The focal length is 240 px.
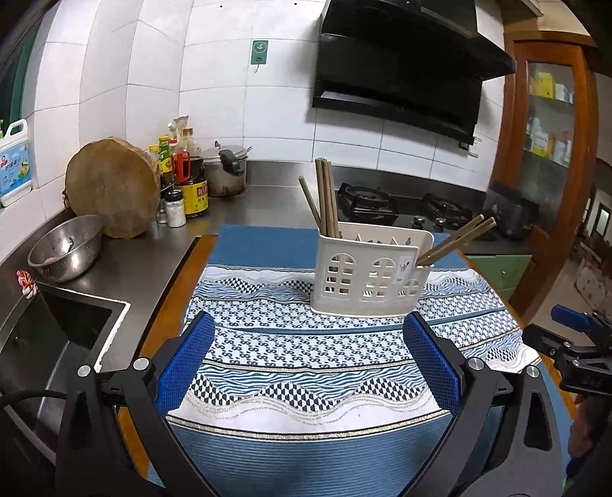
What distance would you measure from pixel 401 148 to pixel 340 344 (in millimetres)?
1061

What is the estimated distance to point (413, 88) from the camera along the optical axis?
2.732 feet

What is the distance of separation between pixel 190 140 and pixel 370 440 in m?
0.844

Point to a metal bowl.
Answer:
(65, 244)

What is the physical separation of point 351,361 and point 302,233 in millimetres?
371

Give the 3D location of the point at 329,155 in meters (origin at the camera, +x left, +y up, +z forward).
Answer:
(-0.100, 0.435, 1.059)

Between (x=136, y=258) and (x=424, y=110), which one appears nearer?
(x=136, y=258)

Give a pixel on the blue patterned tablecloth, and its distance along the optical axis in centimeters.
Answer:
(329, 343), 33.7 centimeters

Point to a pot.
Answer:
(225,172)

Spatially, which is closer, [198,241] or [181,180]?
[198,241]

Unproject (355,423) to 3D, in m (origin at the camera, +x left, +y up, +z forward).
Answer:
(-0.058, -0.216, 0.226)

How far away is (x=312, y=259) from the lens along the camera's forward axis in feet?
1.744

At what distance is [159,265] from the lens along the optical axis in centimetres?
48.2

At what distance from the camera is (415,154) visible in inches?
42.49

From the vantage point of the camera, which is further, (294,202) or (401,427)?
(294,202)

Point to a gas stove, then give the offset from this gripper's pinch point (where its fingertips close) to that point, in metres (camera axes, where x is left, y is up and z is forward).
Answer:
(405, 206), offset (-0.447, 0.225, 0.889)

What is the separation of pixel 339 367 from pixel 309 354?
48 mm

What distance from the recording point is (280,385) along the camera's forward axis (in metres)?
0.269

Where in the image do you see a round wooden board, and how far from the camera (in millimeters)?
(113, 187), 471 millimeters

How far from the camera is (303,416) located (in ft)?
0.764

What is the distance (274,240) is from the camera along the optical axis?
0.573m

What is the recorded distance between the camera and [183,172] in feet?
2.086

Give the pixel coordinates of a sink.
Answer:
[57,336]
